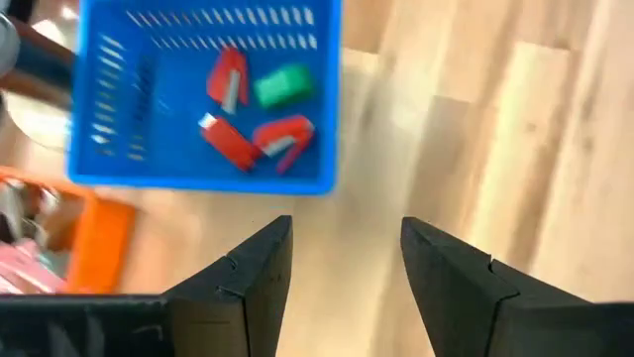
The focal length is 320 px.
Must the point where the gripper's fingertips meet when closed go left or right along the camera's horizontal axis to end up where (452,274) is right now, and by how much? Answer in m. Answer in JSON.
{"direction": "right", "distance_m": 0.021}

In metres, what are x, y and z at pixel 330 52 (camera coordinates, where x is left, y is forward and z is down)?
(-0.006, 0.171, -0.069)

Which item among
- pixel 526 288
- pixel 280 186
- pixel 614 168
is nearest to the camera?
pixel 526 288

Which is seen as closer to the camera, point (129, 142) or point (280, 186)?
point (280, 186)

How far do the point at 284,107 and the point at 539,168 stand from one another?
176 millimetres

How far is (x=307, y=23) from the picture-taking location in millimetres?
198

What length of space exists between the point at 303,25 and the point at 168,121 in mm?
118

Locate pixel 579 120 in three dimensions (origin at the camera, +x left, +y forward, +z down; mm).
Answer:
(-172, 210, -40)

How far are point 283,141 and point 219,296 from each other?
161 millimetres

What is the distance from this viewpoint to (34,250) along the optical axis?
8.43 inches

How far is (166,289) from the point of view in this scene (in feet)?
0.750

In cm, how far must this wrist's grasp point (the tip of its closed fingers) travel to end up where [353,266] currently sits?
11.5

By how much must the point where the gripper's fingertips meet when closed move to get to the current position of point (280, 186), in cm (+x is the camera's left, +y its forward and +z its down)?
(3.0, 5.8, -1.6)

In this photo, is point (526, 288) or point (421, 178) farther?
point (421, 178)

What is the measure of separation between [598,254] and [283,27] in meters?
0.248

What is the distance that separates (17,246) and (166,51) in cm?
16.7

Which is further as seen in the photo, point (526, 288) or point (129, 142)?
point (129, 142)

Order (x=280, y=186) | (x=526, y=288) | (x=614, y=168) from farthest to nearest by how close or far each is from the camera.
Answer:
(x=614, y=168) > (x=280, y=186) > (x=526, y=288)

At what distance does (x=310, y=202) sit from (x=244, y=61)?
109mm

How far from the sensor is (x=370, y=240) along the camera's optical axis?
21.8 centimetres

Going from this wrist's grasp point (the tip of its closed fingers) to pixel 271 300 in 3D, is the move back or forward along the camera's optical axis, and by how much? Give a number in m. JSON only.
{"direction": "back", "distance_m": 0.031}

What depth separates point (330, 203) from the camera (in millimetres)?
222

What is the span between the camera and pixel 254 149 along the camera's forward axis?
0.704ft

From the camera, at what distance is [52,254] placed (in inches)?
8.47

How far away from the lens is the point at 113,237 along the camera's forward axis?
21.4 centimetres

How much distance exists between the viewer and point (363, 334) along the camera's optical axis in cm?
21.4

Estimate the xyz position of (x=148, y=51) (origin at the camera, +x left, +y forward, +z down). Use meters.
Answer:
(0.121, 0.225, -0.092)
